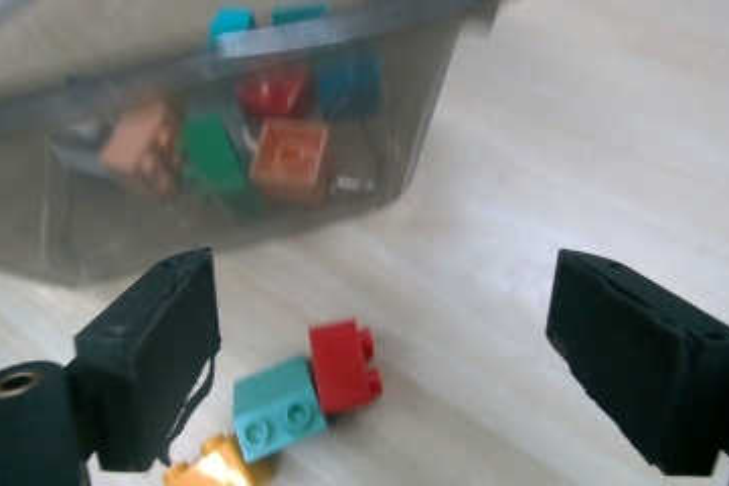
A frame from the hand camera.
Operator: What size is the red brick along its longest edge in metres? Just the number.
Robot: 0.032
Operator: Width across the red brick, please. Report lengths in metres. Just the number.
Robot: 0.021
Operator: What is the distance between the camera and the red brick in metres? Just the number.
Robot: 0.164
